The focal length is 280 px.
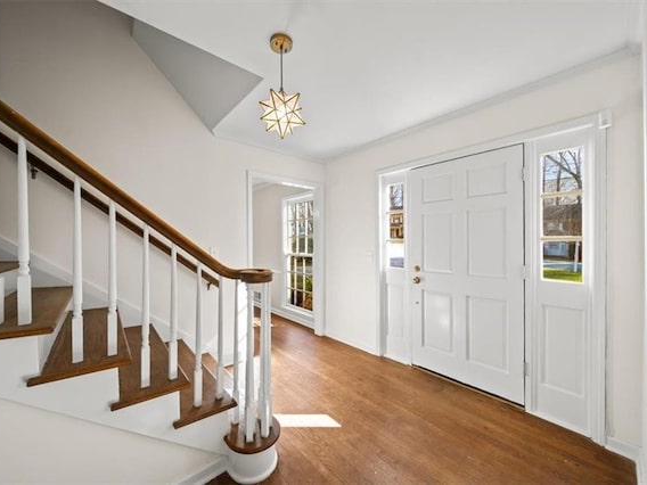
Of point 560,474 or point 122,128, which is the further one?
point 122,128

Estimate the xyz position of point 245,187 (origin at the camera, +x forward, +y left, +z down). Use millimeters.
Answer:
(2894, 841, -587)

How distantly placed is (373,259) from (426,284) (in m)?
0.64

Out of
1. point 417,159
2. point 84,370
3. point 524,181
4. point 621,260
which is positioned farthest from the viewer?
point 417,159

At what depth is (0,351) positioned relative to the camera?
37.3 inches

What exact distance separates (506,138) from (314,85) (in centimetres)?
149

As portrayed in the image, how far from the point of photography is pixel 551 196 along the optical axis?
79.0 inches

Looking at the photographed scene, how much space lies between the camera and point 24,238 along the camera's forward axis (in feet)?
3.28

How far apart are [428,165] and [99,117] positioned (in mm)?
2816

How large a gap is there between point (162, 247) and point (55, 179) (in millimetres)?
816

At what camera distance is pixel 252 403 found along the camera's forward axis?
57.2 inches

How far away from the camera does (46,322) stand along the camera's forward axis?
104 centimetres

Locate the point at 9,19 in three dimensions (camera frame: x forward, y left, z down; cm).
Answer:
(175, 212, -150)

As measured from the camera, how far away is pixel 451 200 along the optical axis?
2498 millimetres

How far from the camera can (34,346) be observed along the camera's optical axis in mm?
1004

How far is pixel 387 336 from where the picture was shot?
3049 millimetres

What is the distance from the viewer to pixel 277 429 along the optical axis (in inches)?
60.6

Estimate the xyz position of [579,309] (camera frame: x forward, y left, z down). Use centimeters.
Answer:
(189, -166, 44)

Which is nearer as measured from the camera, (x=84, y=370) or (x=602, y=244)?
(x=84, y=370)

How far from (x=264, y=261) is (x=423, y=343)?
10.7 ft

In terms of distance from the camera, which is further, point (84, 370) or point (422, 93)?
point (422, 93)

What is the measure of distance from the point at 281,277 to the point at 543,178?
12.2 feet

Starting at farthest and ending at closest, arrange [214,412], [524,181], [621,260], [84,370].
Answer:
[524,181]
[621,260]
[214,412]
[84,370]
